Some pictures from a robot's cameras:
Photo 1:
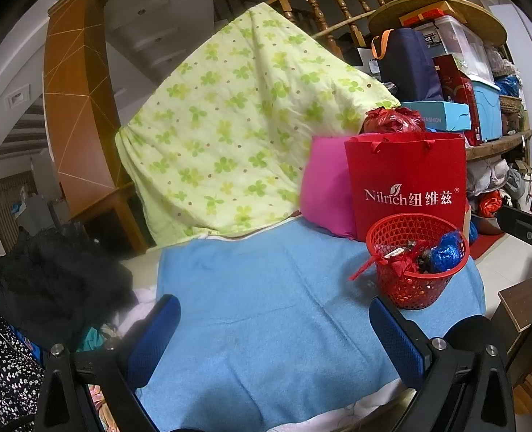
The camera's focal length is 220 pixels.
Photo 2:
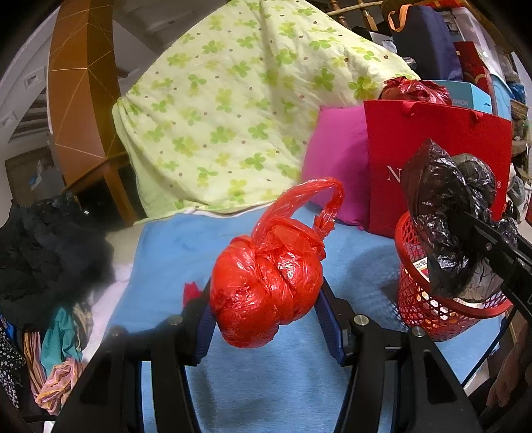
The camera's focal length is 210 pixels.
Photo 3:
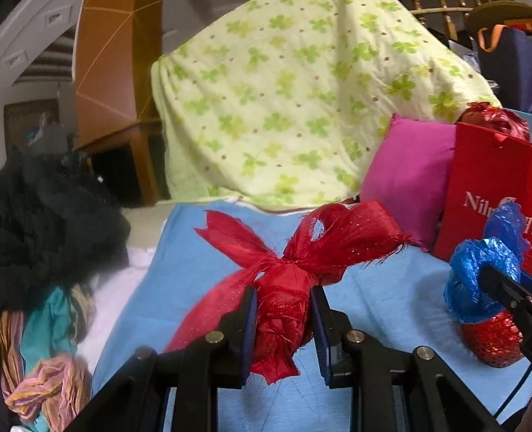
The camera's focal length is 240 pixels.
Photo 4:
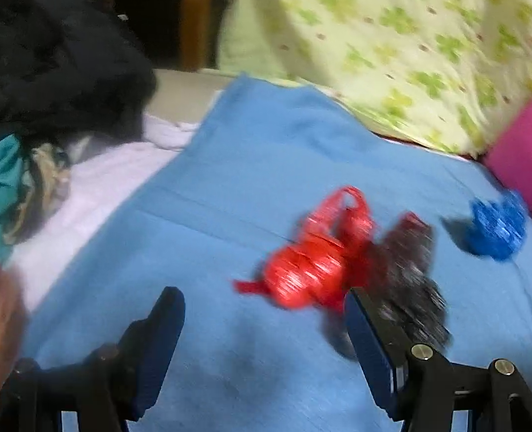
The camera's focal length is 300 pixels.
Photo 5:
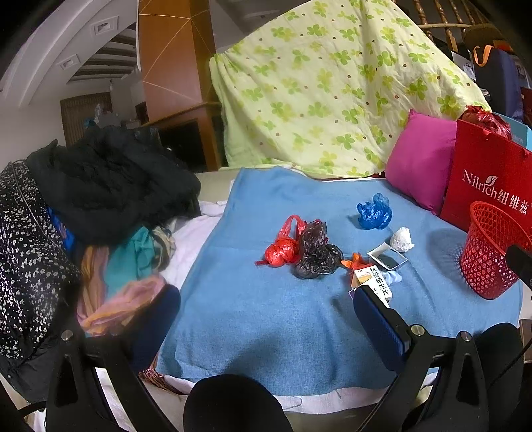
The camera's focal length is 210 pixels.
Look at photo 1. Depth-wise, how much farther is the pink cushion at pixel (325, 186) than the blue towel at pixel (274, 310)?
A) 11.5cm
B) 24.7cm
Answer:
B
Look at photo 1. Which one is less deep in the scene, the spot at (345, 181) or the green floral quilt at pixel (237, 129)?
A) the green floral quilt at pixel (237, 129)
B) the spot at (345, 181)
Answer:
B
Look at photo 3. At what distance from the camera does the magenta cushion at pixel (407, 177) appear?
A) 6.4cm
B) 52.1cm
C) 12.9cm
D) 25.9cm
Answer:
B
